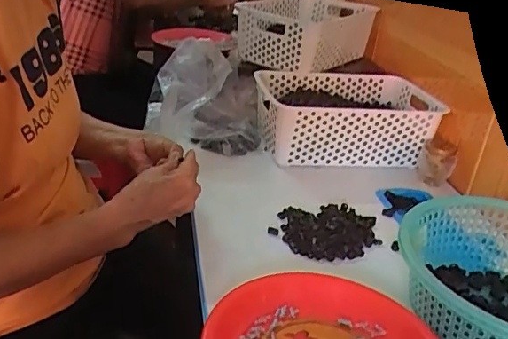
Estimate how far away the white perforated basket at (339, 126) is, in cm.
91.9
